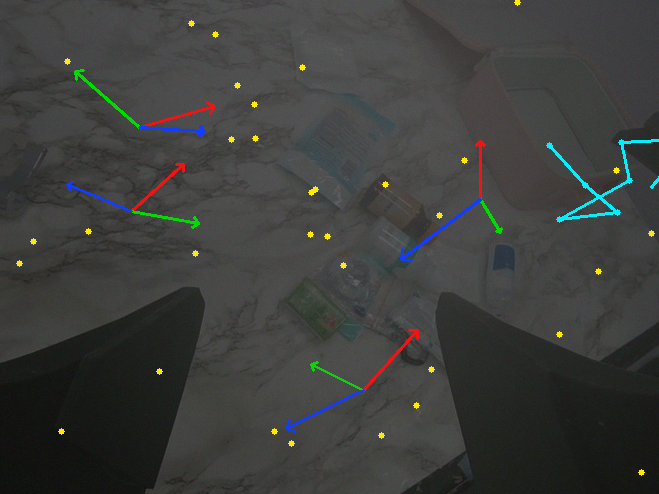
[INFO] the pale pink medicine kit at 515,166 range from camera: 565 millimetres
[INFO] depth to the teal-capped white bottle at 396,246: 438 millimetres
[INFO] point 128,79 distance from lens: 444 millimetres
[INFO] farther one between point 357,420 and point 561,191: point 561,191
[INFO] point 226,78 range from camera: 492 millimetres
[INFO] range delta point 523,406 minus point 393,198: -382 millimetres
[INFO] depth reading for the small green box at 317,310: 402 millimetres
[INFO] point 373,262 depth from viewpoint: 441 millimetres
